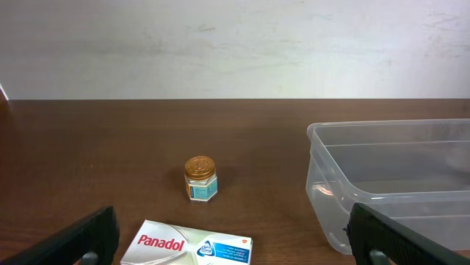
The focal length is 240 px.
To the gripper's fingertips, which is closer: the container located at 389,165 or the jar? jar
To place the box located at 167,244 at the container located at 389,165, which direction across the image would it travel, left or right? right
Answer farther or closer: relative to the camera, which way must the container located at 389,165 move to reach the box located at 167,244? closer
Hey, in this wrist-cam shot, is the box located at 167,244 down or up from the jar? down
